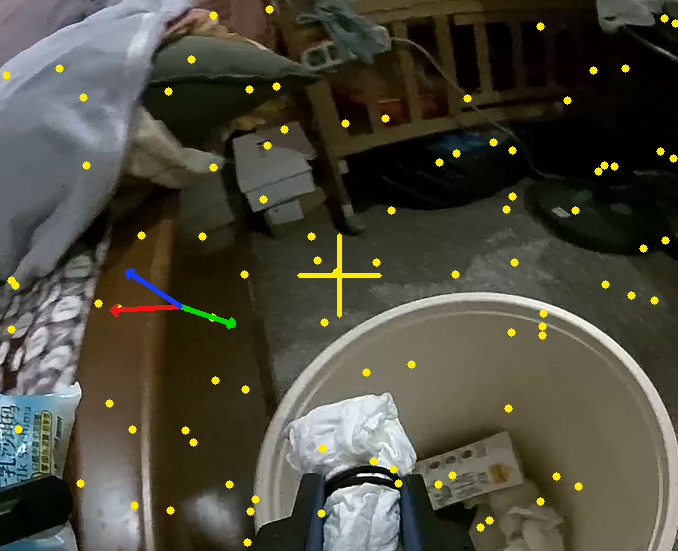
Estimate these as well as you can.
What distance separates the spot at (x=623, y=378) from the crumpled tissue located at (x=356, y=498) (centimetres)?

22.4 cm

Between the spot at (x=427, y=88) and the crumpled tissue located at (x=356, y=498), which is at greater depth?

the spot at (x=427, y=88)

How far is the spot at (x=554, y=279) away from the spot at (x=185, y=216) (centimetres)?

69.9 cm

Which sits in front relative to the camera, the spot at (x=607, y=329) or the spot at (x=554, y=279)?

the spot at (x=607, y=329)

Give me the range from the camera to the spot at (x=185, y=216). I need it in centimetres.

41.9 cm

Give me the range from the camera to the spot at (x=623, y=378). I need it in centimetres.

22.8 cm

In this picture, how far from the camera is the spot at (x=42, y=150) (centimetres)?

28.0 cm

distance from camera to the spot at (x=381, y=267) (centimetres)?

93.1 cm

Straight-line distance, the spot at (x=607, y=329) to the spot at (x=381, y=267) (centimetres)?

48.7 cm

